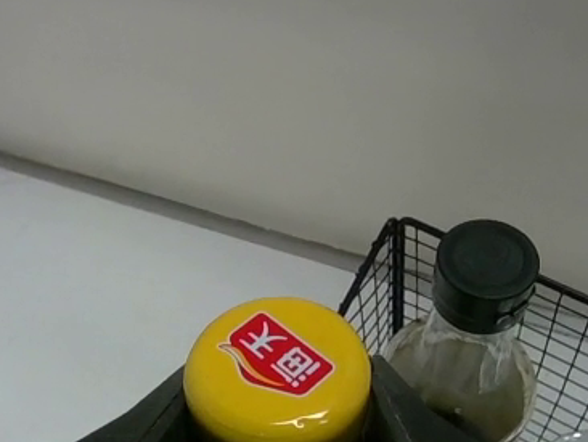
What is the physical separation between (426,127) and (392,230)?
0.19 meters

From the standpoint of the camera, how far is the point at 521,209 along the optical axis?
464mm

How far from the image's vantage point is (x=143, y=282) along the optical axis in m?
0.58

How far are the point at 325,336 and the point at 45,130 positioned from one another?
0.63 meters

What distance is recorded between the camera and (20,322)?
56.5cm

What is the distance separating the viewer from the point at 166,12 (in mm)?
486

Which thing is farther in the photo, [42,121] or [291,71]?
[42,121]

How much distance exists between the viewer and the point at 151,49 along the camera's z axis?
0.52 meters

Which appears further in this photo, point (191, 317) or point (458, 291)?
point (191, 317)

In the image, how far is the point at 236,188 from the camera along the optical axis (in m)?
0.60

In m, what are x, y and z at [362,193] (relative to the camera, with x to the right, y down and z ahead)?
(0.056, -0.022, 0.526)

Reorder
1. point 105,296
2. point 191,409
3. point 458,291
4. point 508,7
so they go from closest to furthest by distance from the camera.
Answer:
1. point 191,409
2. point 458,291
3. point 508,7
4. point 105,296

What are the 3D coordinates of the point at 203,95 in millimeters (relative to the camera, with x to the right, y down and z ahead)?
(-73, -101, 532)

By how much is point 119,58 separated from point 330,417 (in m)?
0.49

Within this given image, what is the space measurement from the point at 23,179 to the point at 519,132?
0.52 metres

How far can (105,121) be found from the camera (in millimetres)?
614

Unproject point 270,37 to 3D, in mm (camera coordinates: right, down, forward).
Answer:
(-16, -127, 459)

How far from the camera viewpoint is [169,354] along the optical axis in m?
0.52

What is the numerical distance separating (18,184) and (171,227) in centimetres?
19.7

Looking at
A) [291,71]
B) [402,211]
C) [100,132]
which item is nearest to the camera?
[291,71]

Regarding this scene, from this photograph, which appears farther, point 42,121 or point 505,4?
point 42,121

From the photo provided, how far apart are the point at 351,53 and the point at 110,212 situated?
0.32 metres

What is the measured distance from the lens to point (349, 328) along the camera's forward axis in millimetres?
119
